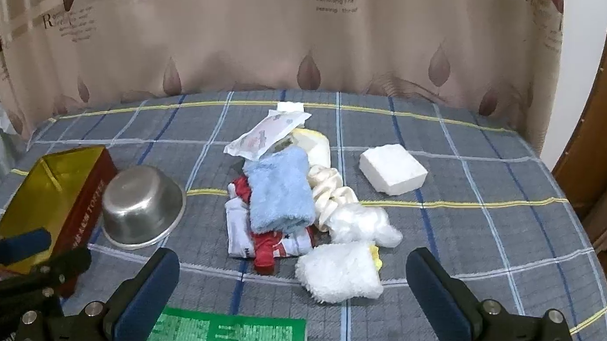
the light blue towel width	0.06 meters.
object length the light blue towel	0.09 meters.
measured distance the light blue towel at <281, 195> to the steel bowl at <142, 201>	0.16 meters.
the fluffy white cloth at <334, 272> distance to camera	0.22 meters.
the light blue towel depth	0.26 meters.
